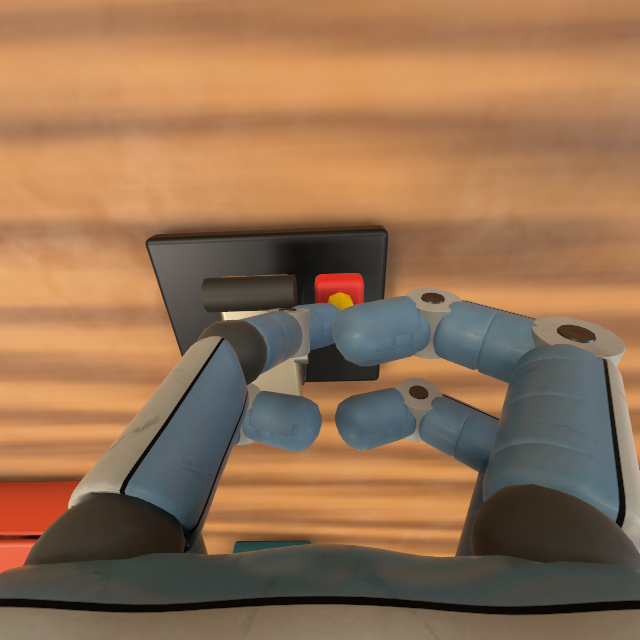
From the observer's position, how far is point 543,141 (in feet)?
0.536

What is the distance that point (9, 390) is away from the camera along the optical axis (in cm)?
25.5

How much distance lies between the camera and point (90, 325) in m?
0.223

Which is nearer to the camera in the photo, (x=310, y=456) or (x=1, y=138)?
(x=1, y=138)

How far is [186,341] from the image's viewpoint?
0.211 m

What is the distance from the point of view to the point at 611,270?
19.8 centimetres

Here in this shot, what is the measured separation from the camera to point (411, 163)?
16.9cm

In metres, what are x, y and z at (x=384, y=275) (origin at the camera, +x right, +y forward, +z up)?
(0.038, 0.187, 0.027)

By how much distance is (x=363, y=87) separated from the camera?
15.3cm

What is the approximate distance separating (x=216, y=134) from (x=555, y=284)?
22.3cm

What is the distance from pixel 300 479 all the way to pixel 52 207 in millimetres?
291

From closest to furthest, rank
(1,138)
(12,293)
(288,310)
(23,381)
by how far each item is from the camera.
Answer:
(288,310), (1,138), (12,293), (23,381)

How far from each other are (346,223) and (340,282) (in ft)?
0.211

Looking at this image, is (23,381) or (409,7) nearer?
(409,7)

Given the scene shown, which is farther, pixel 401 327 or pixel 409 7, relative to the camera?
pixel 409 7

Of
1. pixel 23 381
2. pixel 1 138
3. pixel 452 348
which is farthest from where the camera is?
pixel 23 381

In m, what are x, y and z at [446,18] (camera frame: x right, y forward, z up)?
(0.057, 0.140, 0.135)

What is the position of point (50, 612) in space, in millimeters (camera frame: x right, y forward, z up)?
(-24, 28, -26)

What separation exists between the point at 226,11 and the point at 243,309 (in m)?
0.133

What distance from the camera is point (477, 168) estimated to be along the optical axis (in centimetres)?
17.0

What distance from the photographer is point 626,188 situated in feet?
0.571

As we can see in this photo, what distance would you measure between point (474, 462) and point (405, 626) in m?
0.082

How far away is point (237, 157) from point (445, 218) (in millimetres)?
122
